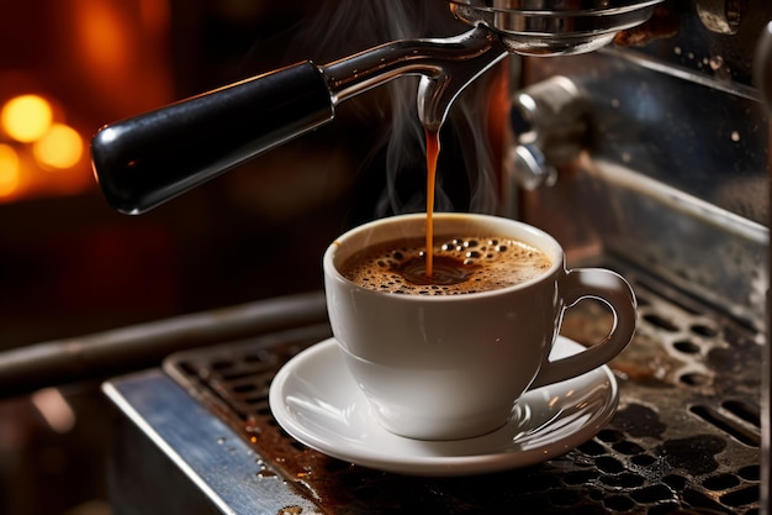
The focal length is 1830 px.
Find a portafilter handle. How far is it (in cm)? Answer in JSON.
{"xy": [269, 116], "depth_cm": 59.6}
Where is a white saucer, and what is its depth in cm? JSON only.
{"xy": [366, 443], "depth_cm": 66.1}
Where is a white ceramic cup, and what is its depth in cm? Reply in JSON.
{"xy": [464, 332], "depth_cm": 63.5}
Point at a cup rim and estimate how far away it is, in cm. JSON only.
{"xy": [481, 217], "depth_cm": 70.8}
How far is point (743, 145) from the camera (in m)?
0.732
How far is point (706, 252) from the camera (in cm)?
79.2
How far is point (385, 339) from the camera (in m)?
0.642
